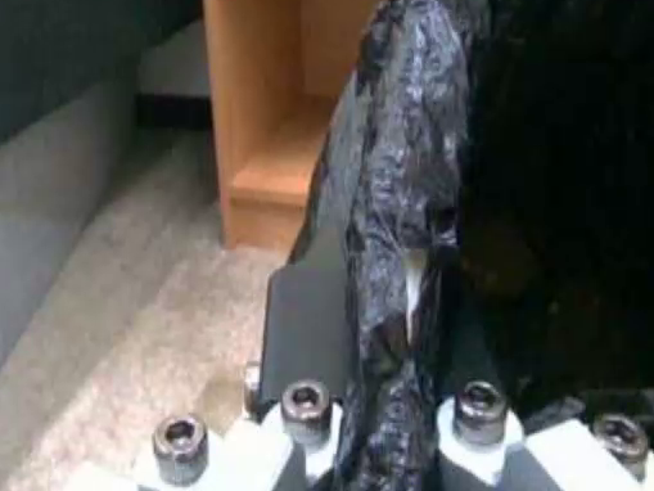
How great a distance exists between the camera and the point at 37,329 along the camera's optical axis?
0.687m

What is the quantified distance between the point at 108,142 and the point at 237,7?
31.0 cm

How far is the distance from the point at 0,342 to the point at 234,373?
241mm

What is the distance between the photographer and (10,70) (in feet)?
1.768

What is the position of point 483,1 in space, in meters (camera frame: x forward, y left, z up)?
(0.114, -0.028, 0.033)

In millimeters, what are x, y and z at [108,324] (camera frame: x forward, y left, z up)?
(694, 244, -66)

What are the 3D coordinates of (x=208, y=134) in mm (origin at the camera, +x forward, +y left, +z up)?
(1111, 211, 149)

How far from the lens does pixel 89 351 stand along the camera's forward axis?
25.93 inches

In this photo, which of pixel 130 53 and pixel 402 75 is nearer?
pixel 402 75

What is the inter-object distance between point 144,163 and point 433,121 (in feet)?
3.189

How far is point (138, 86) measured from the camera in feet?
3.685

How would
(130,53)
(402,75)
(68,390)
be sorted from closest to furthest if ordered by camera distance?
(402,75) → (68,390) → (130,53)

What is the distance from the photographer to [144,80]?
114.5 centimetres

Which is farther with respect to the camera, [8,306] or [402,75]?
[8,306]

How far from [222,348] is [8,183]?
0.253m

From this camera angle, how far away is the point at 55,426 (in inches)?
22.55

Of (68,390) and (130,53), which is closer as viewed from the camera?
(68,390)

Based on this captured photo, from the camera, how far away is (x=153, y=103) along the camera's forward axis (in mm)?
1144

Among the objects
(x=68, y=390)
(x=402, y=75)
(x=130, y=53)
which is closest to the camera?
(x=402, y=75)

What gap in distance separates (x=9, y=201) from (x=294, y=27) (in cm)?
48.0

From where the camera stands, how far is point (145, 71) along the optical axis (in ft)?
3.722

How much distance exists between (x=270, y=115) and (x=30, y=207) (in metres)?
0.338

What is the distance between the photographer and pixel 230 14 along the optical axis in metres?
0.741
